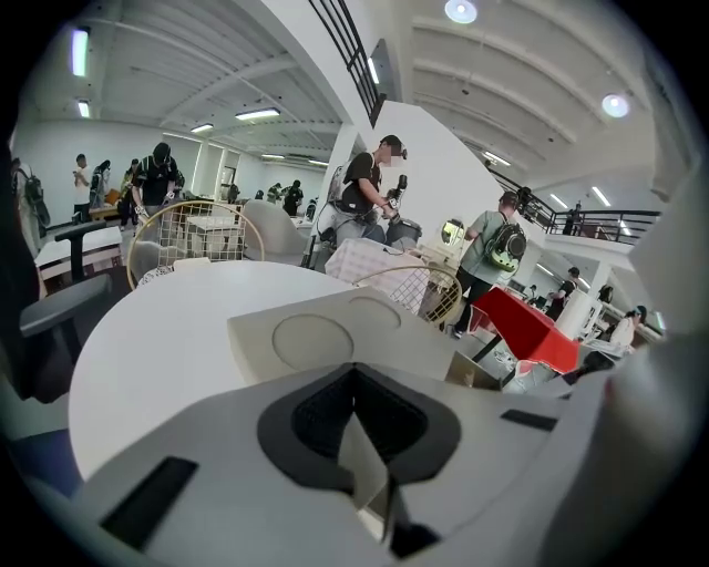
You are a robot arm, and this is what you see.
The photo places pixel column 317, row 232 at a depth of 147 cm.
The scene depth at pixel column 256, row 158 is 463 cm.
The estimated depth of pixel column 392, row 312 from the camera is 25 cm.
